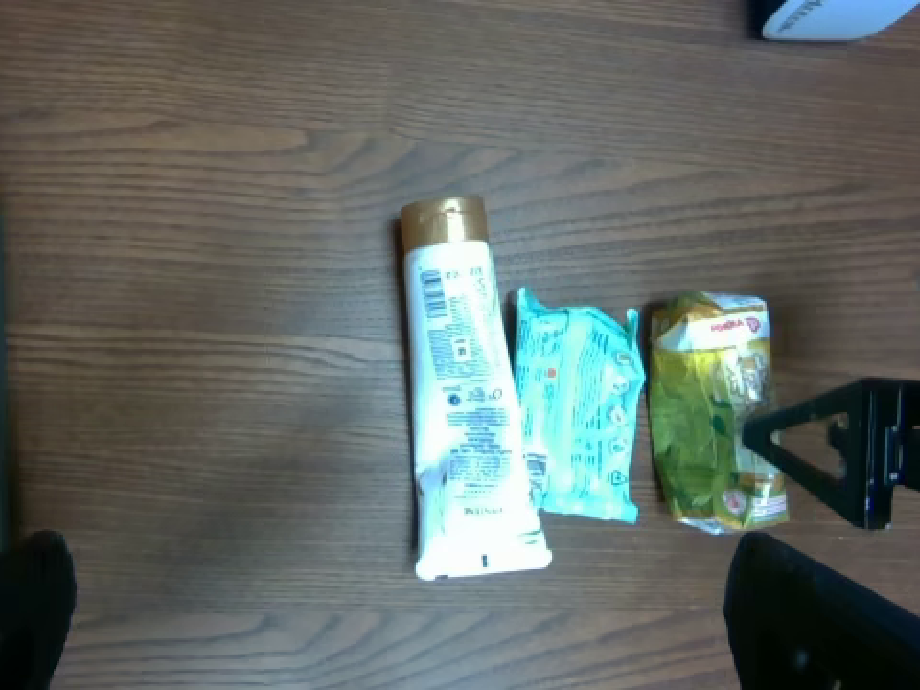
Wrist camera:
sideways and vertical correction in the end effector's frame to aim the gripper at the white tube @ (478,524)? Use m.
Aligning the claw with the white tube @ (478,524) in the gripper's own frame takes 0.049 metres to the right and 0.164 metres down.
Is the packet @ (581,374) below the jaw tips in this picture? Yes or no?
No.
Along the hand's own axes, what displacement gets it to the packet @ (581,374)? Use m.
Using the gripper's own axes, the move from the fingertips to the packet @ (581,374) is 0.110 metres to the right, 0.099 metres down and 0.243 metres forward.
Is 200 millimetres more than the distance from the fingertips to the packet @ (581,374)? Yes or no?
No.
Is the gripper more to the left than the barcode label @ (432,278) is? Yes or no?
Yes.
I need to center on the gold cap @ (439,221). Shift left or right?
Right for the gold cap @ (439,221).
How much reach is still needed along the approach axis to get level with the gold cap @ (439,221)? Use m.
Estimated 0.258 metres.
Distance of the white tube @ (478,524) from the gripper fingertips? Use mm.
The fingertips are 258 millimetres from the white tube @ (478,524).
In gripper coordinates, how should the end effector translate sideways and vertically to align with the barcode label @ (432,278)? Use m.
To line the gripper up with the barcode label @ (432,278) in its own frame, it should move 0.023 metres to the right and 0.042 metres down.
